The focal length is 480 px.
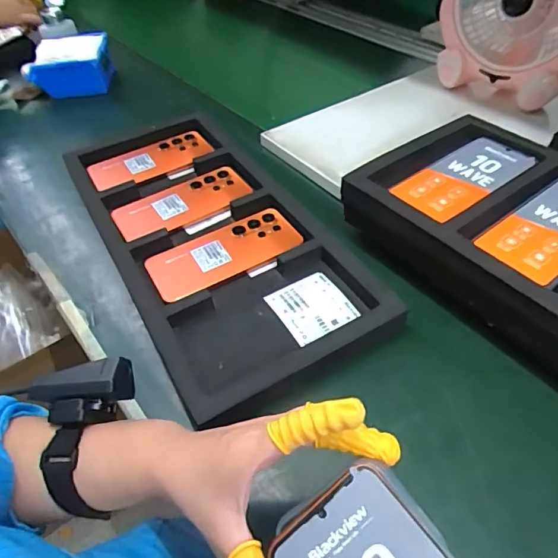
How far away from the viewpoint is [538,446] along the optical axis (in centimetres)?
38.3

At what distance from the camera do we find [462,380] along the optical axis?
429 mm

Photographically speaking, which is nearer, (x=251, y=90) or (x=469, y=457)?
(x=469, y=457)

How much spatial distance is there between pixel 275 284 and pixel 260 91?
3.893ft

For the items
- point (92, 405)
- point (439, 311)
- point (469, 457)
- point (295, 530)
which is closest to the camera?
point (295, 530)

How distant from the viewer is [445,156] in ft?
1.807

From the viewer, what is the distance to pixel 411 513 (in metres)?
0.268

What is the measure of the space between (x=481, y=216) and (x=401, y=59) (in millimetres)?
785

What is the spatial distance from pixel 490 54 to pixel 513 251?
0.525 meters

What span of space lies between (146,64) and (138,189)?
42.5 centimetres

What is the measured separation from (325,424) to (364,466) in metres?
0.040

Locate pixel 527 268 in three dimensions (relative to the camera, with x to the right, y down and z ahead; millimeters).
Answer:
(221, -9, 422)

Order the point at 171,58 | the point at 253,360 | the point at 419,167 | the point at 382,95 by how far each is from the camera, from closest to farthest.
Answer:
1. the point at 253,360
2. the point at 419,167
3. the point at 382,95
4. the point at 171,58

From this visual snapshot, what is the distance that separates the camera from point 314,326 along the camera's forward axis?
469 millimetres

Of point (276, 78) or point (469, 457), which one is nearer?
point (469, 457)

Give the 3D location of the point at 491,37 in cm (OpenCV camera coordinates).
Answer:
(34.9, -39.7, 78.0)

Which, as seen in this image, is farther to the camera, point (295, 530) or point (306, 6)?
point (306, 6)

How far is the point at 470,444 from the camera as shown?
1.279ft

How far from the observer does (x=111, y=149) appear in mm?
689

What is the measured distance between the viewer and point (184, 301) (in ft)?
1.568

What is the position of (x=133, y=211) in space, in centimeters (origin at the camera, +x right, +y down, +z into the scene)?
(-18.3, -8.6, 59.8)

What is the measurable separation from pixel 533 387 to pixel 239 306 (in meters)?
0.286

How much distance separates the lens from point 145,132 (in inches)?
28.19
